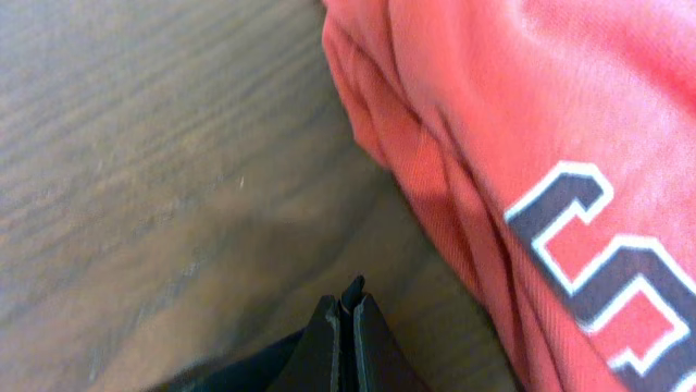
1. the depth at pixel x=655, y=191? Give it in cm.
About 7.8 centimetres.
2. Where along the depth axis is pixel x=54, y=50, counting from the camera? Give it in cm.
About 14.1 centimetres.
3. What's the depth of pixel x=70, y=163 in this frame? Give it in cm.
About 12.4 centimetres.
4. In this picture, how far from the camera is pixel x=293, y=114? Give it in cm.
About 12.2 centimetres.
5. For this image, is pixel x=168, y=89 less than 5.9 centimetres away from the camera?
Nope.
